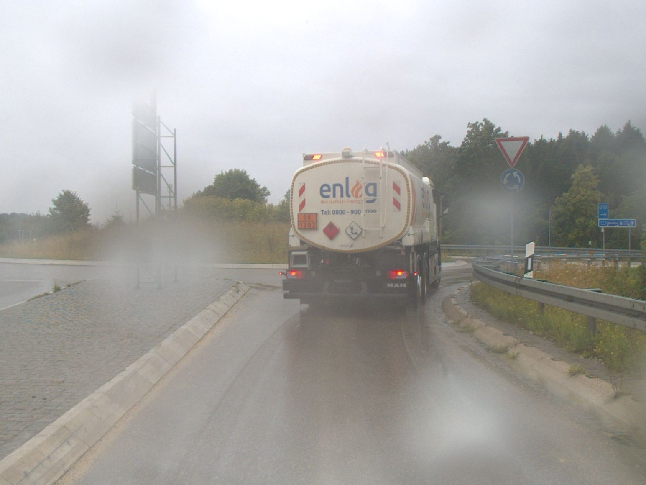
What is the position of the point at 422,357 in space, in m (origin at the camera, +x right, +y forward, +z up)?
(1.82, 12.41, -2.01)

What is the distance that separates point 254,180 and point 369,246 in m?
2.50

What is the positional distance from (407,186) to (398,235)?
90cm

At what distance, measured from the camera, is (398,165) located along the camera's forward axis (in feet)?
41.3

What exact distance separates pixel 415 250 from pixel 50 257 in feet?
70.8

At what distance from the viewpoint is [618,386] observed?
642 cm

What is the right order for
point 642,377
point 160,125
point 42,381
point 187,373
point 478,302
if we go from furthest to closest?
point 160,125 > point 478,302 > point 187,373 > point 642,377 > point 42,381

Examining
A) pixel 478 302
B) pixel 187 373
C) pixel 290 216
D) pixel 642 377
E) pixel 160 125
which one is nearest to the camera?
pixel 642 377

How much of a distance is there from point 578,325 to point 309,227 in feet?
18.2

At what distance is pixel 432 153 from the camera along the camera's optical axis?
12.5m

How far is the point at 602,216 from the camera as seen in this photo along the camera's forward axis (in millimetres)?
40917

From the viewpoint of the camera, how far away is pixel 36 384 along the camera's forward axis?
19.9ft

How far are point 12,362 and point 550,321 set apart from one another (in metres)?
7.54

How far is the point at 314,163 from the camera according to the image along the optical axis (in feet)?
42.3

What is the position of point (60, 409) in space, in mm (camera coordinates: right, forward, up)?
(-2066, 5317, -1257)

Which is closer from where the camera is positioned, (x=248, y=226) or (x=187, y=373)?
(x=187, y=373)

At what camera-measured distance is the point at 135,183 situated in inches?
611

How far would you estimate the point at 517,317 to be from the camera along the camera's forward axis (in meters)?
11.2

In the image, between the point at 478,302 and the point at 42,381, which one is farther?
the point at 478,302

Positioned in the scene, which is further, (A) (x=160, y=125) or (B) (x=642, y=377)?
(A) (x=160, y=125)

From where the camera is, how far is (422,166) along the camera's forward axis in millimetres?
12445

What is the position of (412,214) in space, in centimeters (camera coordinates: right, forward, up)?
(166, 1256, 50)

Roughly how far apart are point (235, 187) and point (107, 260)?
16845 mm
